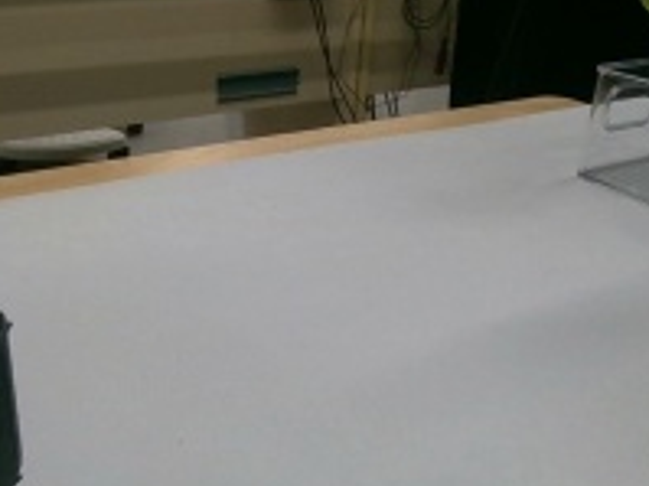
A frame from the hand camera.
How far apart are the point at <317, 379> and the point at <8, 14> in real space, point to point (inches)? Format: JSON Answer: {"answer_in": 50.6}
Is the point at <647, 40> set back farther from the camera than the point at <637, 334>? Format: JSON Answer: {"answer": true}
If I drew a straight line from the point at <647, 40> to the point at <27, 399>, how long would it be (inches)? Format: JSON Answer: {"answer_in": 49.2}
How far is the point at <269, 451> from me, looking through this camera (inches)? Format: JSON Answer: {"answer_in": 9.4}
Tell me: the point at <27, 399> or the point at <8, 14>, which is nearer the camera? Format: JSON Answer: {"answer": "point at <27, 399>"}
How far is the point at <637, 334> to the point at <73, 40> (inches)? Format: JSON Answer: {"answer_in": 52.2}
